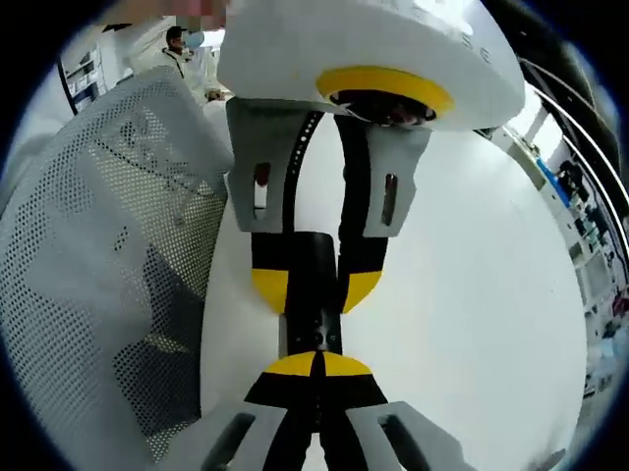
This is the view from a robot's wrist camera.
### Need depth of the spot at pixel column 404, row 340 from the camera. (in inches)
5.7

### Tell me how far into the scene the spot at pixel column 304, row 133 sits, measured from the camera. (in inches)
3.0

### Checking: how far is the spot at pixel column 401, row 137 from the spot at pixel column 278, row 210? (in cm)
6.5

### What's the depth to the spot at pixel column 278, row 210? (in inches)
3.6

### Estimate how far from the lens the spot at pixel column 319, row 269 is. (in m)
0.148

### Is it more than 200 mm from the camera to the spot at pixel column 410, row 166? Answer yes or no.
no

